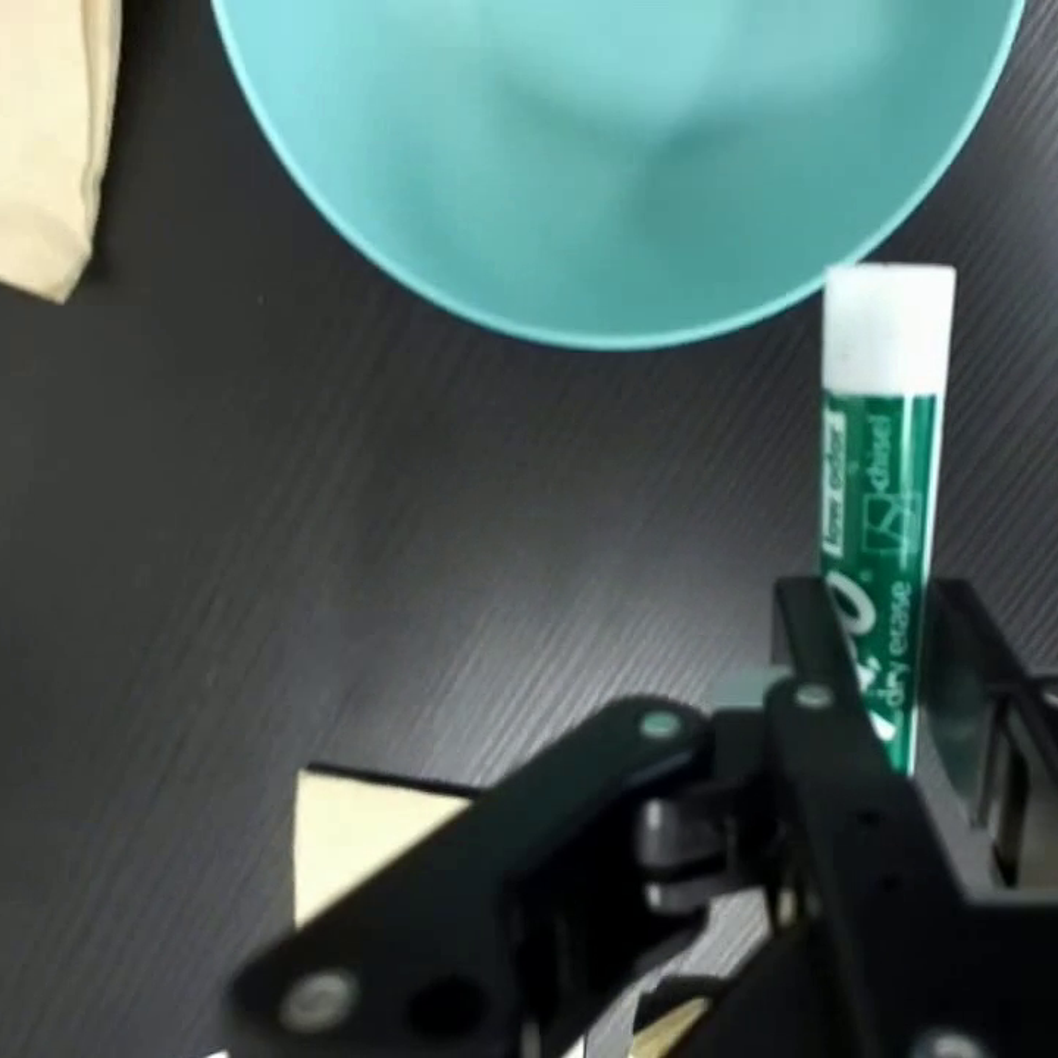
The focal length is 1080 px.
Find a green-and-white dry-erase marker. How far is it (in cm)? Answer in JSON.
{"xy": [886, 299], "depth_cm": 14.7}
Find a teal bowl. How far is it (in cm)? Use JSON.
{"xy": [606, 166], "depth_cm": 30.2}
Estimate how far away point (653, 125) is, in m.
0.300
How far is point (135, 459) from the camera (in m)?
0.339
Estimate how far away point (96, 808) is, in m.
0.377
